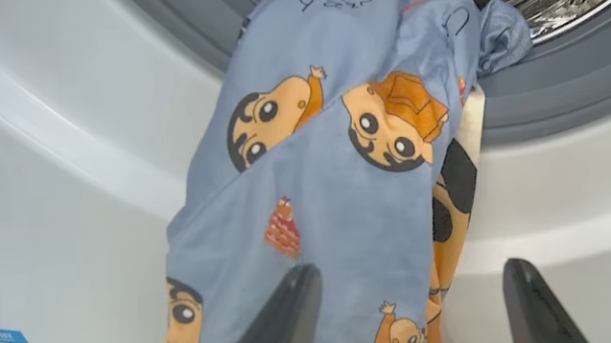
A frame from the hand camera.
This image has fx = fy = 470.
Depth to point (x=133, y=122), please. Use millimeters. 232 millimeters.
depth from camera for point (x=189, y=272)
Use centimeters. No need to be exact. Somewhere near 18 centimeters.
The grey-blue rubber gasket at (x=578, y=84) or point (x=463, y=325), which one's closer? I'd say the grey-blue rubber gasket at (x=578, y=84).
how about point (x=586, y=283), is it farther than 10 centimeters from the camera Yes
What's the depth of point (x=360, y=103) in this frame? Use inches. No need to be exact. It's roughly 7 inches from the lens.
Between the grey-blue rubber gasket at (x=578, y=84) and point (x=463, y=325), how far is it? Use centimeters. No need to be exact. approx 17 centimeters
